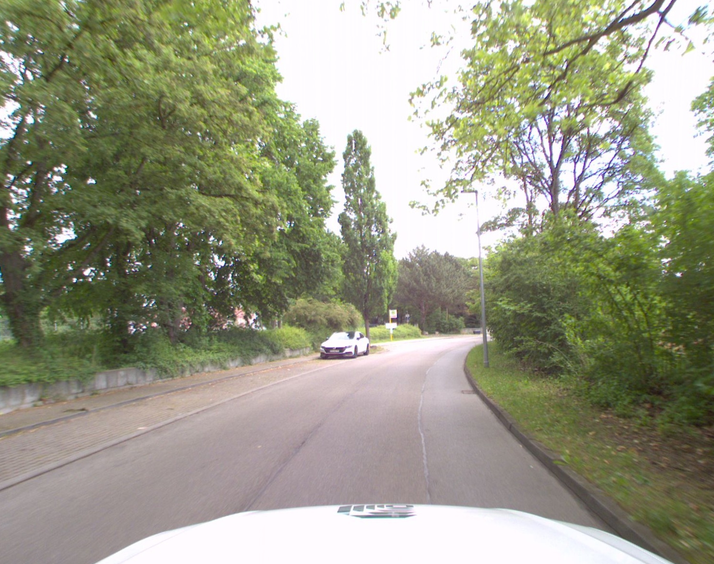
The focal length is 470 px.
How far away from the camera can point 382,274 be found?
31.6 metres

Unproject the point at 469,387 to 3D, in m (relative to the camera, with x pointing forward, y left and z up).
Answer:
(11.99, -2.98, -2.74)

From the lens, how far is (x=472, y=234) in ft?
58.1

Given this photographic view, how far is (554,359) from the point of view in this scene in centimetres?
1072

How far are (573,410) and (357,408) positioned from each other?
3.81 meters

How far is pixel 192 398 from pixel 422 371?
27.9 feet

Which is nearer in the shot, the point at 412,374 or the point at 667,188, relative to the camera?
the point at 667,188

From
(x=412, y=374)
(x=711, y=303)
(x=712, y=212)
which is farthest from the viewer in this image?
(x=412, y=374)

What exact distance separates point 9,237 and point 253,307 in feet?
56.1

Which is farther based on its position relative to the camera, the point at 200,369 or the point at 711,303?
the point at 200,369

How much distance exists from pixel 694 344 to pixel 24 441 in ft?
32.0

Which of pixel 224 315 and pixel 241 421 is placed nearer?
pixel 241 421

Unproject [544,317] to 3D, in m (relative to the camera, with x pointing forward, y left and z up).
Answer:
(12.85, -5.24, -0.99)

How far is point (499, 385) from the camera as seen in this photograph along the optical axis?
9635 mm

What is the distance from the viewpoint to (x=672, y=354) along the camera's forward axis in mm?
7198

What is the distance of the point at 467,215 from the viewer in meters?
10.5

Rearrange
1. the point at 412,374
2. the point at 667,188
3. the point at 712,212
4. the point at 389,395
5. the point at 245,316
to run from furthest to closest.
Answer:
1. the point at 245,316
2. the point at 412,374
3. the point at 389,395
4. the point at 667,188
5. the point at 712,212

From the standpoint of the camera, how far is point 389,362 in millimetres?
21186

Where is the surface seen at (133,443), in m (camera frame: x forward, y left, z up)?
(6.25, 3.03, -2.18)

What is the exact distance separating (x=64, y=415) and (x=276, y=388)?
16.3 feet

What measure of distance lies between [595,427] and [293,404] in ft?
19.0

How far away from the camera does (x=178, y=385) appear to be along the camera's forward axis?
12420 mm

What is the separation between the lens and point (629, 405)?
21.9ft
